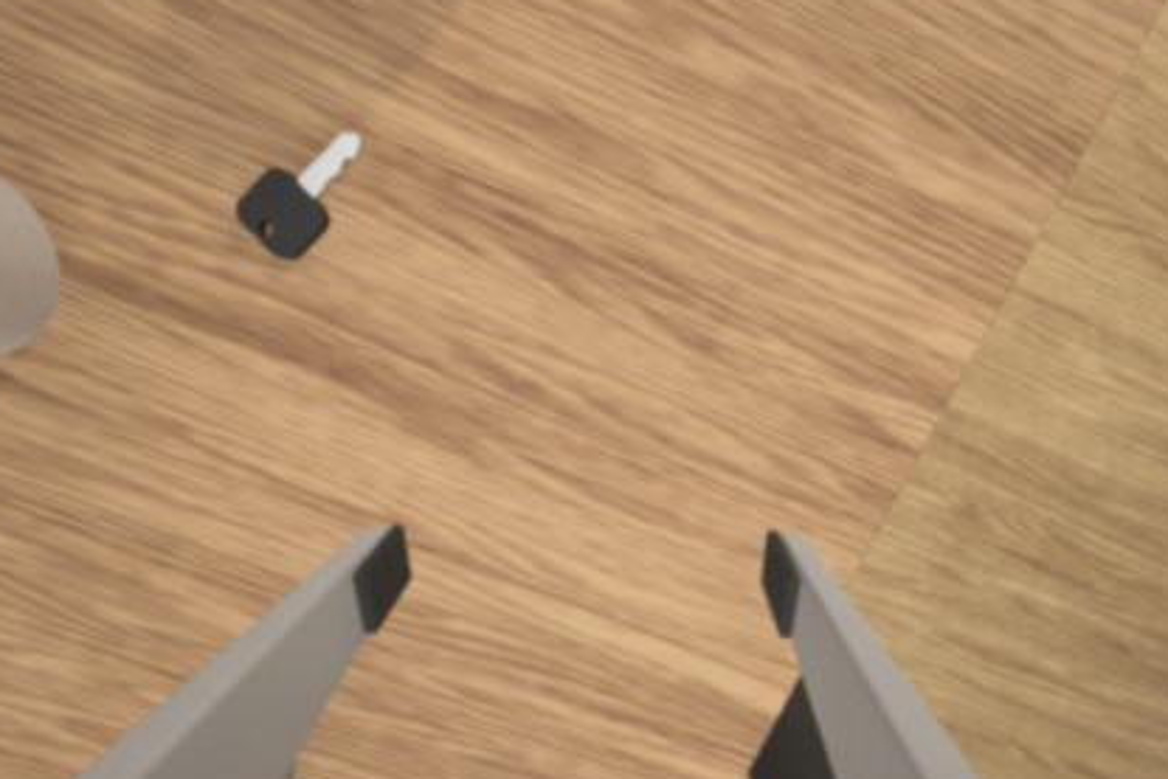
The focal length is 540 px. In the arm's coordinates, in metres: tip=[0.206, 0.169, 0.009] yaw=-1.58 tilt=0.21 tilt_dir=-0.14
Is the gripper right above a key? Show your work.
Key: pixel (296, 201)
Going straight down, the gripper lands at: (596, 494)
Gap right in the picture ≈ -0.083 m
Gap up in the picture ≈ 0.084 m
Picture right, in the arm's axes = (cos(yaw), sin(yaw)) = (cos(-1.58), sin(-1.58)) = (-0.009, -1.000)
Picture up, in the arm's axes = (-sin(yaw), cos(yaw)) = (1.000, -0.009)
Move = gap right × picture right + gap up × picture up = -0.083 × (-0.009, -1.000) + 0.084 × (1.000, -0.009) = (0.085, 0.082) m
New position = tip + move = (0.206, 0.169) + (0.085, 0.082) = (0.291, 0.251) m
Distance to move = √(0.085² + 0.082²) = 0.118 m
Lined up (within 0.02 m)? 0.118 ≥ 0.02, so no
